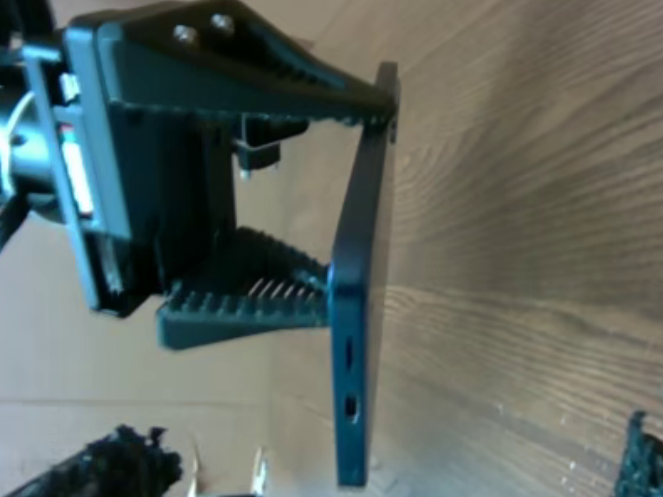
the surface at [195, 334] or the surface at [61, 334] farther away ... the surface at [61, 334]
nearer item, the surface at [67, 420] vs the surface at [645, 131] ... the surface at [645, 131]
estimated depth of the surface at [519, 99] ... 34.7 centimetres
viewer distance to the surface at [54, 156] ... 18.0 centimetres
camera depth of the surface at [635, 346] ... 24.0 centimetres
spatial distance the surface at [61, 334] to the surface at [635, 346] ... 81.0 centimetres
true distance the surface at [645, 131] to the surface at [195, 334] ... 22.3 centimetres
